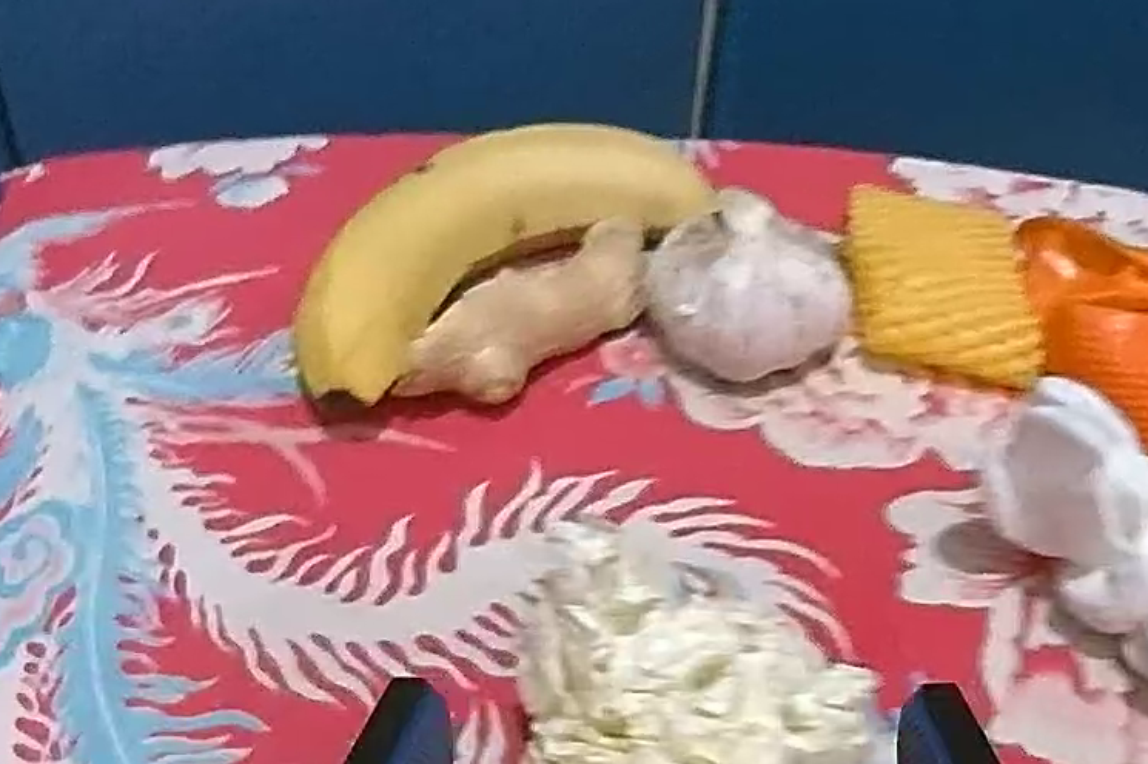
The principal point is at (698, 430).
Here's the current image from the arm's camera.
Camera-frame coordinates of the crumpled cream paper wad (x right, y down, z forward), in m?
[0.001, 0.039, 0.142]

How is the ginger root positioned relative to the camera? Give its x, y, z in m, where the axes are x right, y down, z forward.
[-0.038, -0.033, 0.242]

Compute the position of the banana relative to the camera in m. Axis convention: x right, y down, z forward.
[-0.059, -0.058, 0.262]

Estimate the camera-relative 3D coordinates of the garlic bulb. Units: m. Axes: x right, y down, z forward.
[0.016, -0.038, 0.237]

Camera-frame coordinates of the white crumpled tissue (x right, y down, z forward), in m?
[0.098, 0.019, 0.187]

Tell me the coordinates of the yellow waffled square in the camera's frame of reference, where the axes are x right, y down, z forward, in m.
[0.072, -0.040, 0.259]

